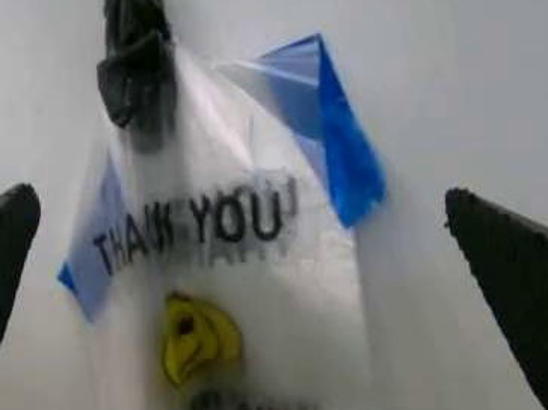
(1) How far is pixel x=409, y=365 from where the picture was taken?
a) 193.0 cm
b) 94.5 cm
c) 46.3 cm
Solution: c) 46.3 cm
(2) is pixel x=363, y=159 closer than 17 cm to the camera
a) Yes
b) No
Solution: b) No
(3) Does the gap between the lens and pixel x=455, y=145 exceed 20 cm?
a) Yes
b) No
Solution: a) Yes
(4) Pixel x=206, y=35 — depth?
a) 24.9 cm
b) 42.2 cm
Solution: b) 42.2 cm
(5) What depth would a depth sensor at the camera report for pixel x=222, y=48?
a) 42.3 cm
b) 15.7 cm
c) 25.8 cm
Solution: a) 42.3 cm
